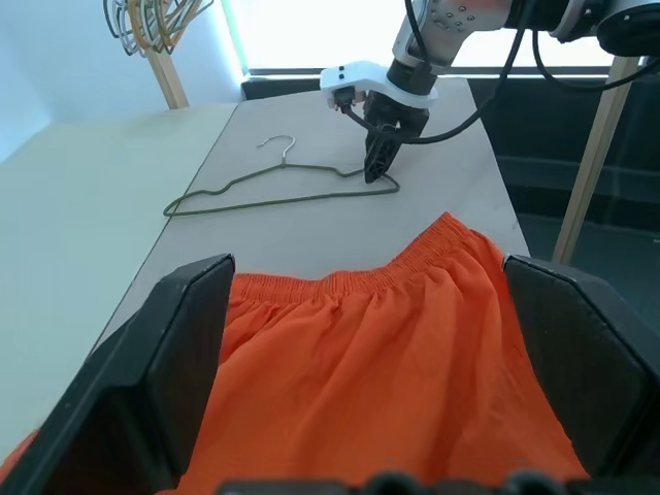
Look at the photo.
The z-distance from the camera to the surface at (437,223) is 0.346 meters.
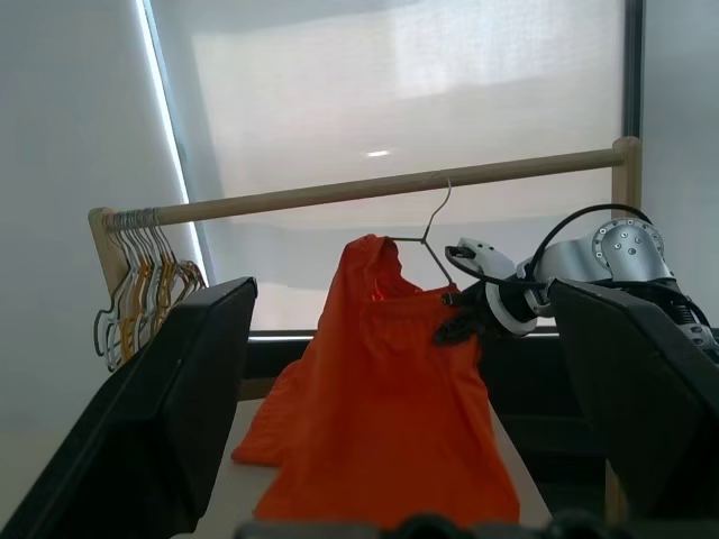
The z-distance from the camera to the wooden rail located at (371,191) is 0.648 meters.
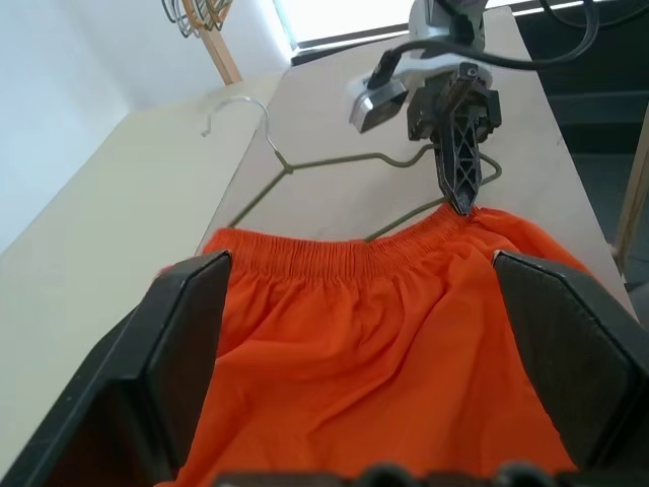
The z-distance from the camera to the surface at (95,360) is 0.063 meters.
